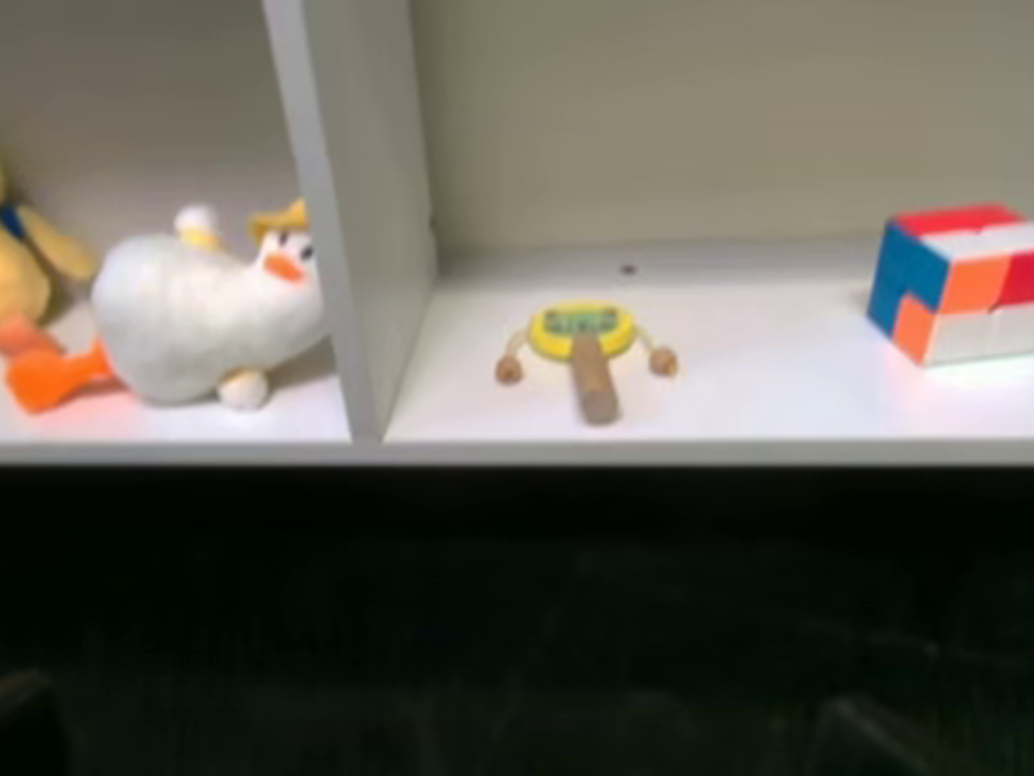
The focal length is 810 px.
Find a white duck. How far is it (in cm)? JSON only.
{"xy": [197, 313], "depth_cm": 34.6}
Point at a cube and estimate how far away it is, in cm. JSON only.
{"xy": [966, 278], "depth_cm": 32.3}
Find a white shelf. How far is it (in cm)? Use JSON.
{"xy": [774, 423], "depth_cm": 32.3}
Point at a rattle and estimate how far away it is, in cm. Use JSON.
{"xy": [583, 352], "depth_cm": 36.7}
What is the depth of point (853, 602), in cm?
35.4
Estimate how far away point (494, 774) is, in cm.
30.8
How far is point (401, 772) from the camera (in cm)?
31.3
